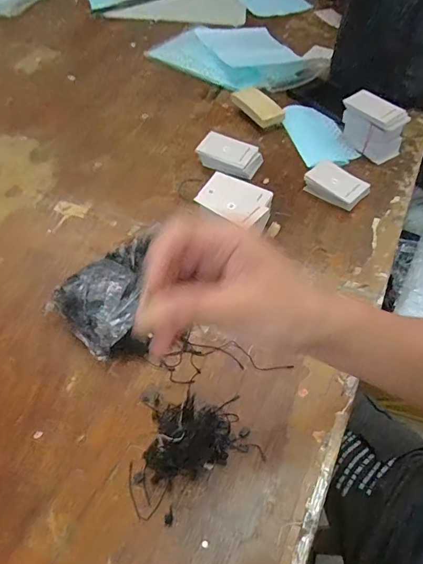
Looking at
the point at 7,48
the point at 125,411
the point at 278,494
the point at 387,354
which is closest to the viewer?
the point at 387,354

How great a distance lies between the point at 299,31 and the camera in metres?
0.940

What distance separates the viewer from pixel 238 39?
3.040 feet

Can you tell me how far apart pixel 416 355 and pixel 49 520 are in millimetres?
339

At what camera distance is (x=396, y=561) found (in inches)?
14.46

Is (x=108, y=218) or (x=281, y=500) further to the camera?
(x=108, y=218)

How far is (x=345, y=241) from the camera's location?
0.543 m

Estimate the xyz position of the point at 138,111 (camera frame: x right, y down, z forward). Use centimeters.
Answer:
(-11.8, -28.5, 78.0)

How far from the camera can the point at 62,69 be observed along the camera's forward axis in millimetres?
902

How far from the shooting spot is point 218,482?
0.358m

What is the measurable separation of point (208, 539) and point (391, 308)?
2.453 ft

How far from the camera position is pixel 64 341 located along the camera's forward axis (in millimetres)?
476

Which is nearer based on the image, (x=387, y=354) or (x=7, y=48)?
(x=387, y=354)

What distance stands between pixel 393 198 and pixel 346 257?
14.6cm

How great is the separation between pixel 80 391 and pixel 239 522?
21.0cm

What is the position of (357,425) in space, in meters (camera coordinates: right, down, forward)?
(0.211, 0.207, 0.548)

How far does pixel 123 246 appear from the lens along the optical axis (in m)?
0.513

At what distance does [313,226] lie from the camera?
554mm

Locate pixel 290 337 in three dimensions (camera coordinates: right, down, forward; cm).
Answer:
(5.0, 3.5, 24.9)

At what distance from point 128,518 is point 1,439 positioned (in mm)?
149

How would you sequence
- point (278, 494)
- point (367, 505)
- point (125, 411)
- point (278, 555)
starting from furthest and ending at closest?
point (367, 505)
point (125, 411)
point (278, 494)
point (278, 555)

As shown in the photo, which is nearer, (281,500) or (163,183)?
(281,500)

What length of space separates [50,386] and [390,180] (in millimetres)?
549
